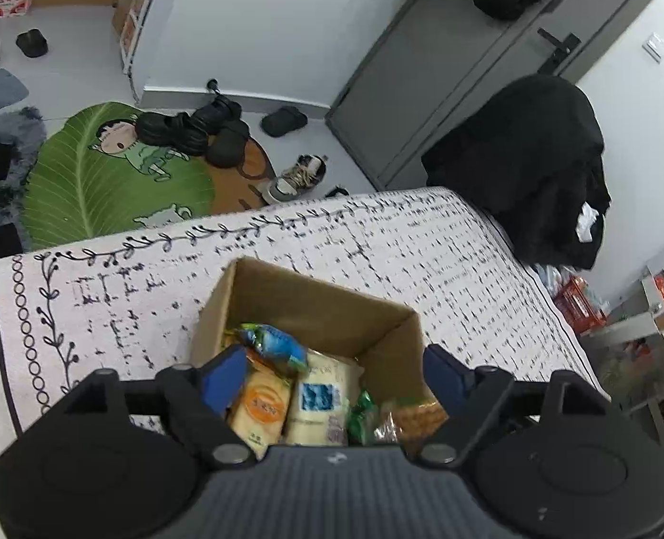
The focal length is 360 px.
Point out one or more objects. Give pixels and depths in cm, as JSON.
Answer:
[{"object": "green leaf-shaped rug", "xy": [101, 176], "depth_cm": 78.9}, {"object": "orange packet", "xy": [263, 407], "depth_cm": 23.3}, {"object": "bed", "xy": [387, 243], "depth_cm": 47.6}, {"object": "blue label", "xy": [318, 403], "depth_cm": 25.1}, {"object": "cardboard box", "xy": [308, 303], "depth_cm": 26.5}, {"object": "small green packet", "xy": [363, 417], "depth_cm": 24.9}]

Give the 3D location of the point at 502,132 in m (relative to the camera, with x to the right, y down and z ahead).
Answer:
(0.353, -0.285, 0.636)

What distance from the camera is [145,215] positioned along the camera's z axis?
810 millimetres

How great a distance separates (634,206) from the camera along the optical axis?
30.76 inches

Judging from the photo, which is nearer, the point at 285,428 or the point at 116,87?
the point at 285,428

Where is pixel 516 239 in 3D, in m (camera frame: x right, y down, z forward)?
(0.378, -0.060, 0.657)

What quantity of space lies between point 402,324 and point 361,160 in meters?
1.350

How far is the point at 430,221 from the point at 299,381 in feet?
1.290

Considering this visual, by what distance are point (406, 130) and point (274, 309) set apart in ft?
4.173

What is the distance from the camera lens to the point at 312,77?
136.2 cm

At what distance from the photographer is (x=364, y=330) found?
0.294 m

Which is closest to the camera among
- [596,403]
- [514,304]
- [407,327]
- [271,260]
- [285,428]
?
[596,403]

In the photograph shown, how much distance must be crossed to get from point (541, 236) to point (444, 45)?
0.940m

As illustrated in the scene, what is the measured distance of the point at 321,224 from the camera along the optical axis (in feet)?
1.393

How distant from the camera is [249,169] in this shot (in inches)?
44.00

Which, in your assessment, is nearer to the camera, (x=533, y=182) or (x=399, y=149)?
(x=533, y=182)

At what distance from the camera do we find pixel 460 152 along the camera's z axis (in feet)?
2.438

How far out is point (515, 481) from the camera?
48mm
